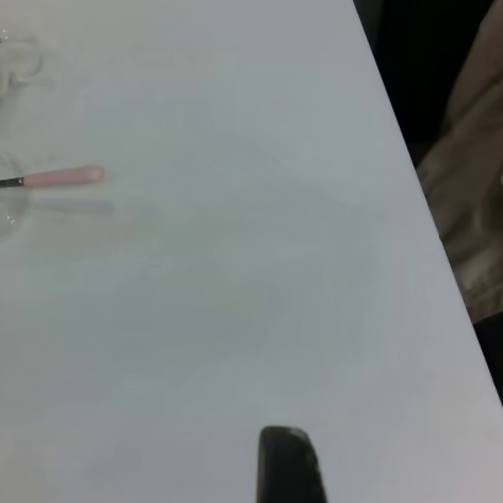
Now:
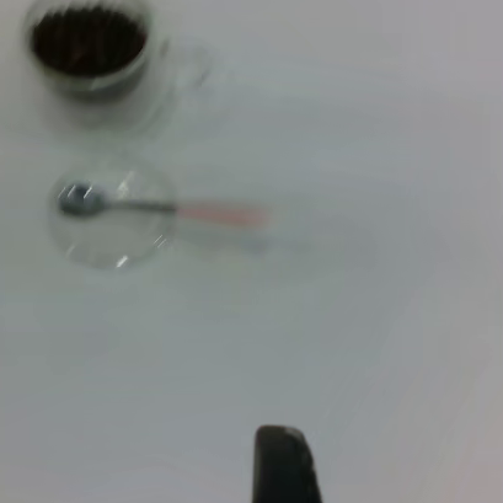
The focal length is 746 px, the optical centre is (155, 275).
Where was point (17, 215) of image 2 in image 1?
out of view
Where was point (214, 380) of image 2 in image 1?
[80, 330]
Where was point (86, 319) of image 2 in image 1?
out of view
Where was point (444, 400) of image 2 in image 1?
[289, 316]
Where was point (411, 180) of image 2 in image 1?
[238, 136]
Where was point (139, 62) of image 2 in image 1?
out of view
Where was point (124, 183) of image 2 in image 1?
out of view
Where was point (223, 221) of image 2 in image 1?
[74, 191]
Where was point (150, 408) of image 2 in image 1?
[22, 364]
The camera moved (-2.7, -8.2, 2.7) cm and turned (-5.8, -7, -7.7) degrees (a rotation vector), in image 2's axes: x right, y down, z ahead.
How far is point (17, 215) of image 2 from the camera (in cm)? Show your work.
In image 1: out of view, so can't triangulate
Depth by eye ≈ 51.1 cm
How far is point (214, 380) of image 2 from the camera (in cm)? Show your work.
In image 1: (80, 330)
Lens distortion: small
With the camera's turn undone = (80, 330) rotated by (5.8, 7, 7.7) degrees = (170, 250)
Shift in y = 250 - 380 = -130 px
Pixels from centre = 250 - 275 = -25 px
Depth = (focal length × move down - pixels from centre × move ahead) / shift = (746 × (-8.2) - (-25) × 2.7) / (-130) = (-6117.2 - (-67.5)) / (-130) = -6049.7 / (-130) = 46.5 cm
